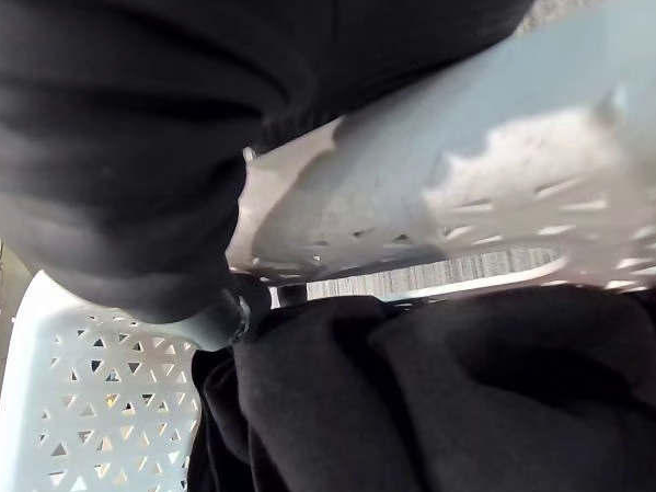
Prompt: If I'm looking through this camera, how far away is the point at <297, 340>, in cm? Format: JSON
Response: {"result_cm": 9.7}

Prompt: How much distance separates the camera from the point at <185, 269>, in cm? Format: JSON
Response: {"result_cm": 6.4}

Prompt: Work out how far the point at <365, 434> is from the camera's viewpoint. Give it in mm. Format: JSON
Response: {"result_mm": 85}

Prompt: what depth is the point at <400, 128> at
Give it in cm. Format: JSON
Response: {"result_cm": 6.5}

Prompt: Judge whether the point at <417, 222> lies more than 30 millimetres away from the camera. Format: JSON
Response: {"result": true}

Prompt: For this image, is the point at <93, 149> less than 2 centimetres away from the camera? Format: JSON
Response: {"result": false}

